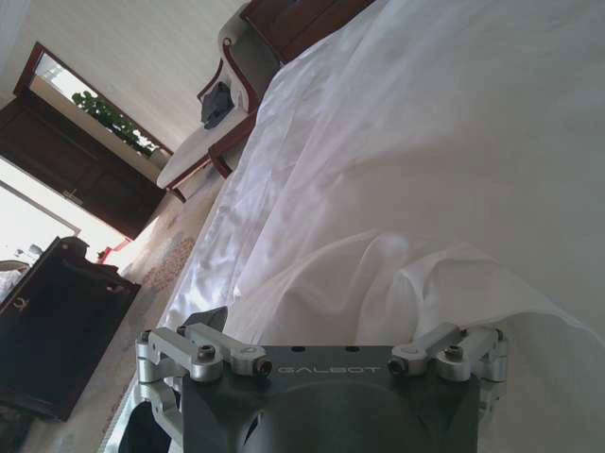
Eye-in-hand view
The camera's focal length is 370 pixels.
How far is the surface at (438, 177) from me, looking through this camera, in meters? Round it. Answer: 0.32 m.
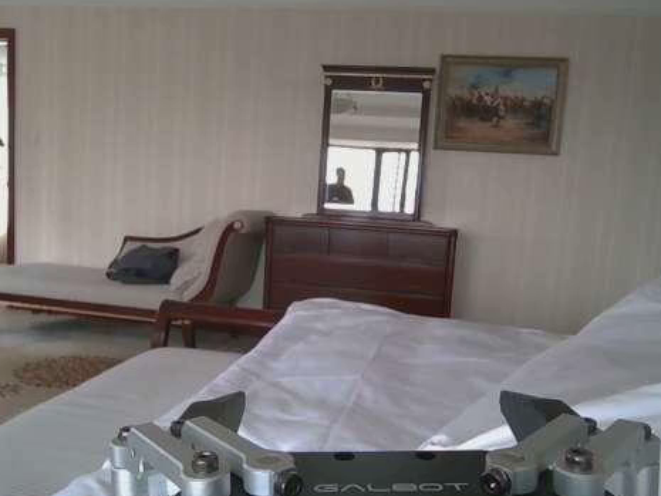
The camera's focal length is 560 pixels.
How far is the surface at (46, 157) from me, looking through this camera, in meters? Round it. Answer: 4.23 m.
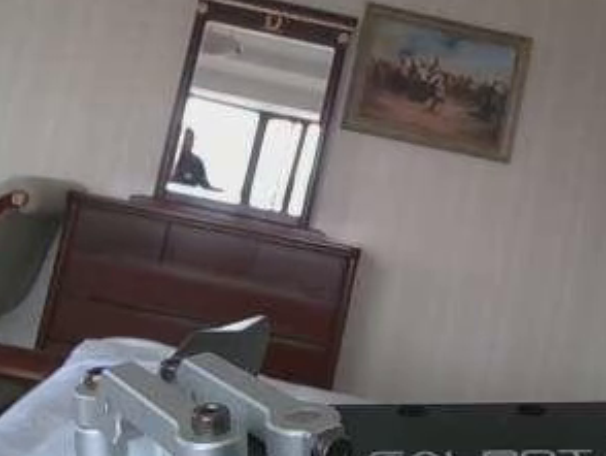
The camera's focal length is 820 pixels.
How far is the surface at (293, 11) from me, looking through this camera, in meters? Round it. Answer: 3.65 m.
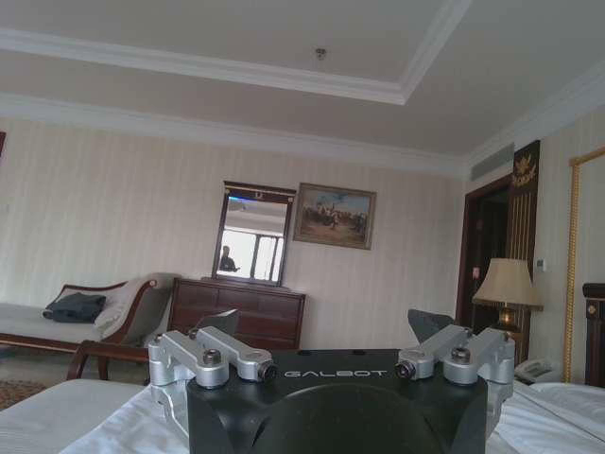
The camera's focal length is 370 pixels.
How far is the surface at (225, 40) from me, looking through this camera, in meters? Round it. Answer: 2.65 m.
